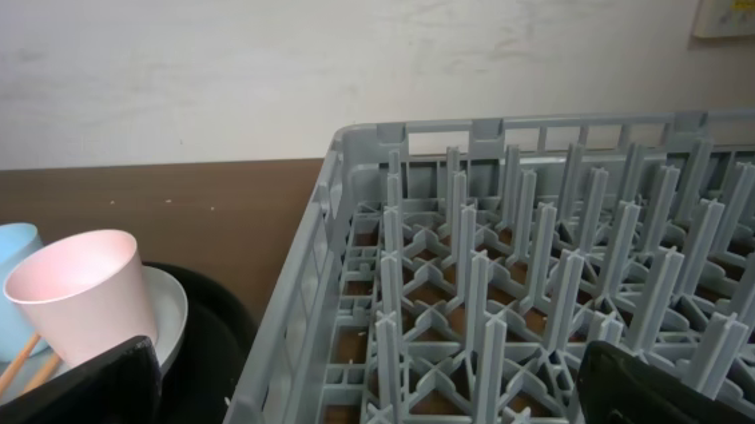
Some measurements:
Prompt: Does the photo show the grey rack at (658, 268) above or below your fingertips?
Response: above

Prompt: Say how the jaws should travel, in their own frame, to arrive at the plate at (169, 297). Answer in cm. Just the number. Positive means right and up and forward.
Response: [-16.1, -14.8, +21.9]

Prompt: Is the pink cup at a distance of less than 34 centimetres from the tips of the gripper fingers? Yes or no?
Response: yes

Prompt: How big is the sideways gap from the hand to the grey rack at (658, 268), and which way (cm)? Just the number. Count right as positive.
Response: +17.0

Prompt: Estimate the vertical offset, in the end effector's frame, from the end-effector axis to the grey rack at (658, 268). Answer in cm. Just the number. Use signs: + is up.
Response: -6.7

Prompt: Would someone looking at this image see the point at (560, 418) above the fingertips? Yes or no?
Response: no

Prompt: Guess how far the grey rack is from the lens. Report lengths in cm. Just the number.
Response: 24.8

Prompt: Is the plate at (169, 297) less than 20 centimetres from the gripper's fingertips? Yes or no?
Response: no

